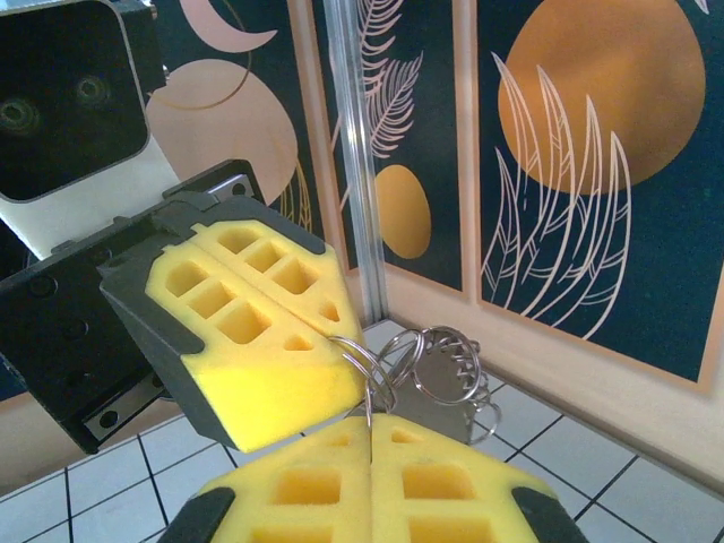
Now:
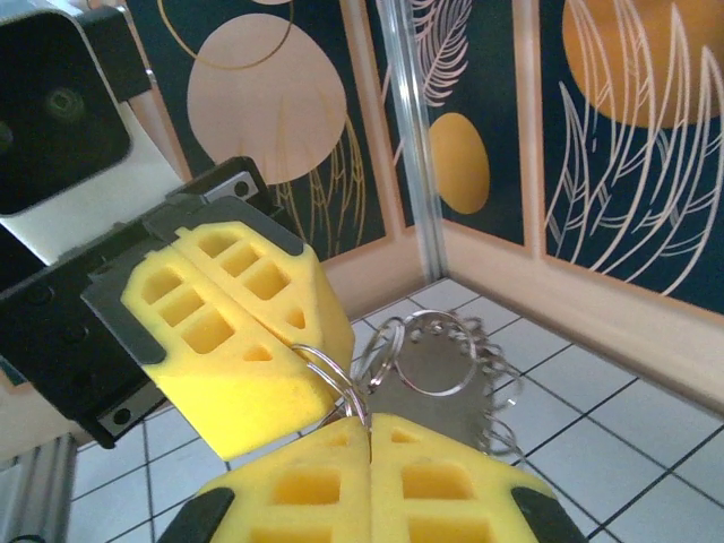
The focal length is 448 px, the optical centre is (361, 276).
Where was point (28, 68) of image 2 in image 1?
moved
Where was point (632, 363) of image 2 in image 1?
[558, 401]
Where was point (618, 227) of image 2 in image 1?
[545, 278]
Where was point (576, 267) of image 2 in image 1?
[508, 312]
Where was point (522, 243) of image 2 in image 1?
[459, 289]
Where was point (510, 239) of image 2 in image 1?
[449, 284]
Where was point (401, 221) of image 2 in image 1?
[345, 263]
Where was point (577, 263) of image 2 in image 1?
[509, 308]
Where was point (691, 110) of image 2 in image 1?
[604, 182]
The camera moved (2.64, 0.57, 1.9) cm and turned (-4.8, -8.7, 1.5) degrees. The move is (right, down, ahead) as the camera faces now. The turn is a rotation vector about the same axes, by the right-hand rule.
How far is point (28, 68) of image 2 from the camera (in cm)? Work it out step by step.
Match in image 1: it moved, so can't triangulate
Depth by eye ≈ 10.3 cm
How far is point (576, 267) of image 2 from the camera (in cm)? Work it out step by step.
Match in image 1: (508, 312)
Lens distortion: small
Corrected for the turn = (508, 312) rotated by (4.8, 8.7, -1.5) degrees = (588, 270)
Parallax in x = 588 − 576 = 12 px
Pixels from centre = 588 − 361 = 227 px
Depth = (focal length × move right − pixels from centre × move ahead) / parallax = (448 × 2.64 − 227 × 1.9) / 12 = (1182.72 − 431.3) / 12 = 751.42 / 12 = 62.6 cm
